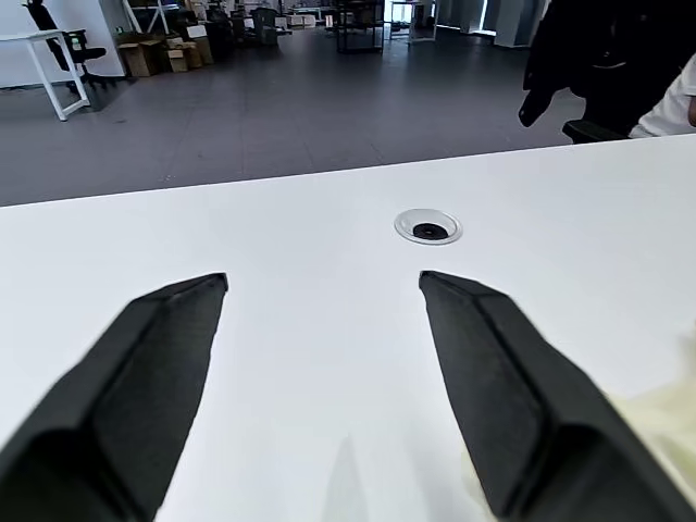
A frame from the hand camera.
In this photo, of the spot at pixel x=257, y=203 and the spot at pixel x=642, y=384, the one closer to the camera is the spot at pixel x=642, y=384.
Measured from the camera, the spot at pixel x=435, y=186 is 15.8 inches away.
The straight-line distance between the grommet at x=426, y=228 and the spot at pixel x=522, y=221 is 4.0 inches.
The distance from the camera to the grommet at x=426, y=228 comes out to 12.9 inches.
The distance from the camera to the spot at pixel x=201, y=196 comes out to 15.2 inches.
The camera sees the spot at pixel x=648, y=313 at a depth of 9.2 inches.
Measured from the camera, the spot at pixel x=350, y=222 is 13.4 inches away.
